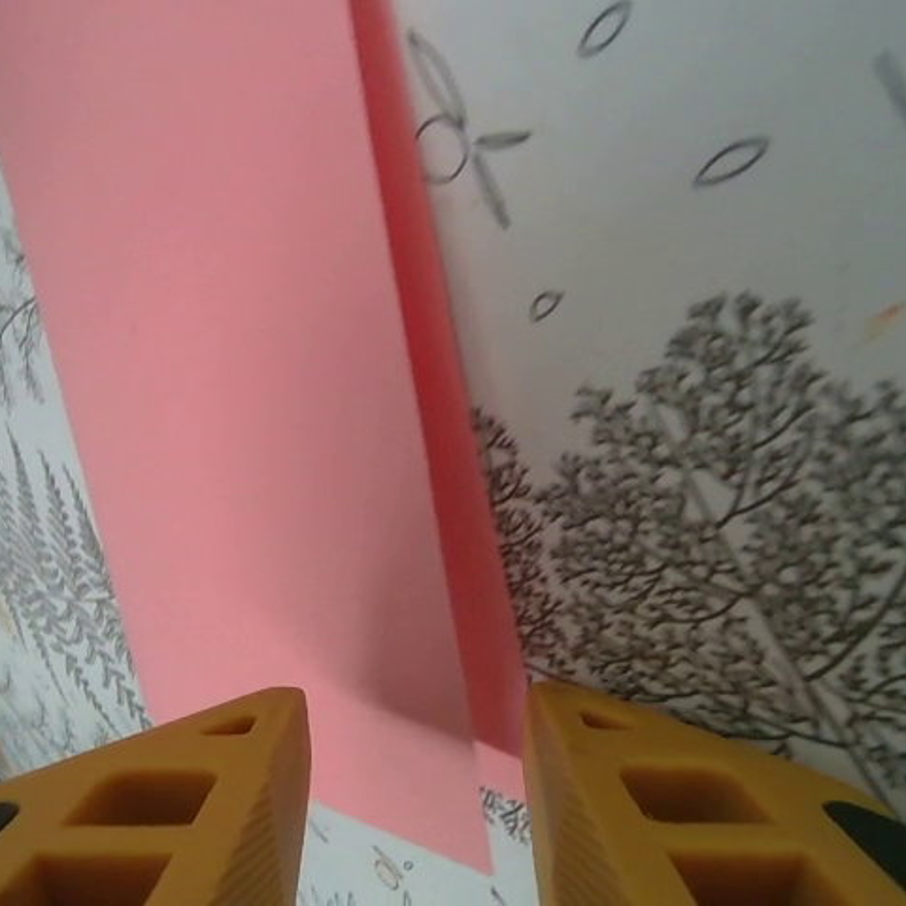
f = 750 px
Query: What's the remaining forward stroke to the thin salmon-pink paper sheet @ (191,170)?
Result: about 4.1 cm
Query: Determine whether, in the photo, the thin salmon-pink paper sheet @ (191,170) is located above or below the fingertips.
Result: above
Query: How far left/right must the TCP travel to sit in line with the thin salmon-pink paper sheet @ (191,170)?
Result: left: 3.2 cm
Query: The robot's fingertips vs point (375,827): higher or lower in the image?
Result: higher
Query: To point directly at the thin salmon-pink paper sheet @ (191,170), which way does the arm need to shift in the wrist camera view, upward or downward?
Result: up
